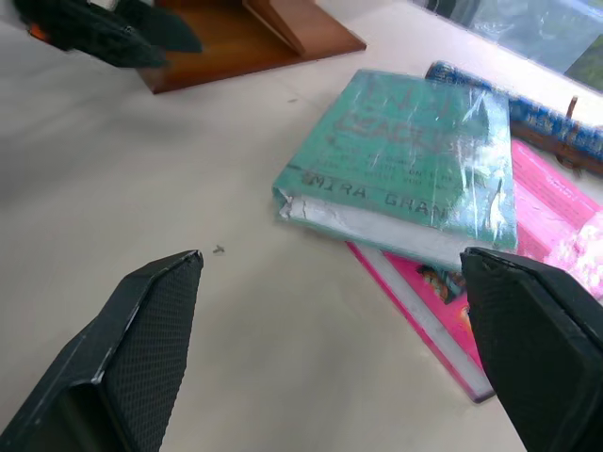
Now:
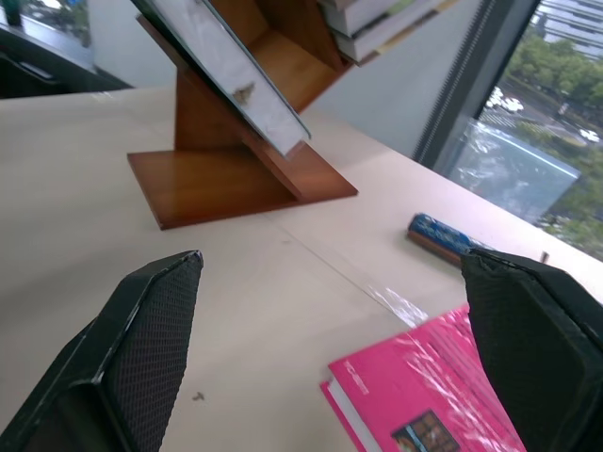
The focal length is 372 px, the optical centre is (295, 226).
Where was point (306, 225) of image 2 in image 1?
[313, 82]
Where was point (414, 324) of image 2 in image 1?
hidden
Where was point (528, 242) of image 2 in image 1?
[554, 91]
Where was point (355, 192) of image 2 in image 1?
[364, 46]
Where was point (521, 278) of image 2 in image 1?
on the gripper
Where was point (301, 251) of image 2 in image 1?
[310, 109]
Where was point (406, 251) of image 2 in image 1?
hidden
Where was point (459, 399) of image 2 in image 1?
hidden
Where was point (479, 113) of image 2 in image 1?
out of view
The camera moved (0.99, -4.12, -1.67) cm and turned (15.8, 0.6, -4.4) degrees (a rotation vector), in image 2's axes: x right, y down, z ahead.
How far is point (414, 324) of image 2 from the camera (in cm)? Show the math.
Same point in image 1: hidden, so can't triangulate
Estimated depth ≈ 37.8 cm
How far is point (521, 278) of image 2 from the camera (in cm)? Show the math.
Same point in image 1: it moves with the camera, so can't triangulate
Estimated depth ≈ 7.5 cm
